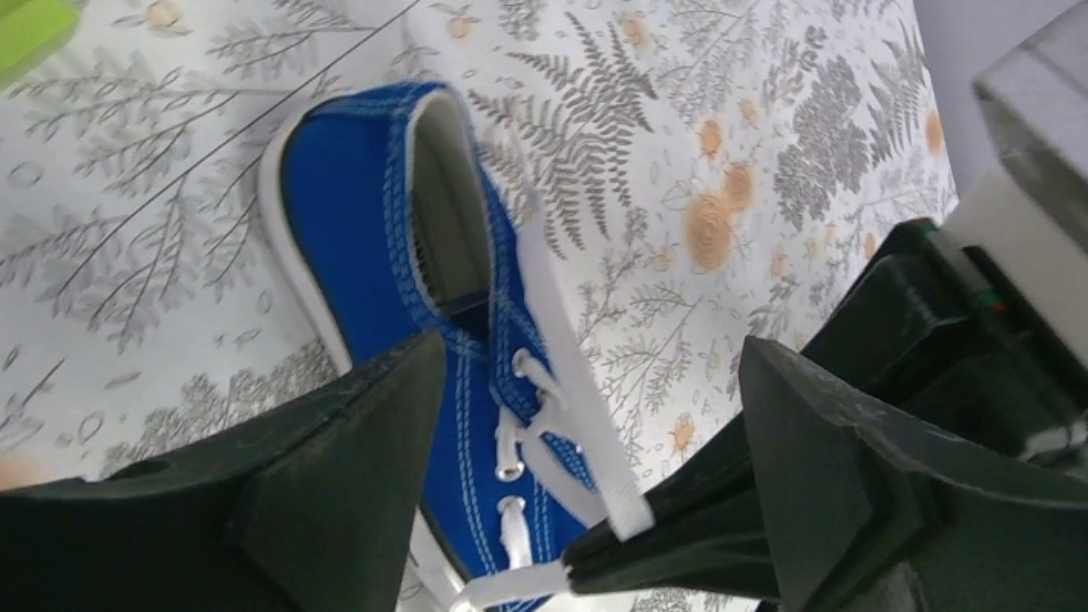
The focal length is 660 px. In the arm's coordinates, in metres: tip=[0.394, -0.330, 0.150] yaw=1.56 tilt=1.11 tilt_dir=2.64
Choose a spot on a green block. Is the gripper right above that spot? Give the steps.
Green block: at (13, 22)
Going straight down, the gripper lands at: (348, 330)
Offset right in the image: about -0.098 m
Offset up in the image: about 0.080 m
Image right, in the arm's axes = (cos(yaw), sin(yaw)) = (cos(1.56), sin(1.56)) = (0.011, 1.000)
Image up, in the arm's axes = (-sin(yaw), cos(yaw)) = (-1.000, 0.011)
Move = offset right * image right + offset up * image up = -0.098 * (0.011, 1.000) + 0.080 * (-1.000, 0.011) = (-0.081, -0.097) m
Goal = tip + move = (0.394, -0.330) + (-0.081, -0.097) = (0.313, -0.427) m
Length of the move = sqrt((-0.081)^2 + (-0.097)^2) = 0.126 m
Lined up (within 0.02 m)? 0.126 >= 0.02, so no
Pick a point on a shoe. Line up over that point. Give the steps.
Shoe: at (388, 224)
Going straight down, the gripper lands at: (348, 330)
Offset right in the image: about -0.015 m (as if seen from straight overhead; perspective puts the point's pixel right of the landing spot)
Offset up in the image: about 0.033 m
Image right, in the arm's axes = (cos(yaw), sin(yaw)) = (cos(1.56), sin(1.56)) = (0.011, 1.000)
Image up, in the arm's axes = (-sin(yaw), cos(yaw)) = (-1.000, 0.011)
Move = offset right * image right + offset up * image up = -0.015 * (0.011, 1.000) + 0.033 * (-1.000, 0.011) = (-0.033, -0.015) m
Goal = tip + move = (0.394, -0.330) + (-0.033, -0.015) = (0.361, -0.345) m
Length of the move = sqrt((-0.033)^2 + (-0.015)^2) = 0.036 m
Already lined up (within 0.02 m)? 0.036 >= 0.02, so no
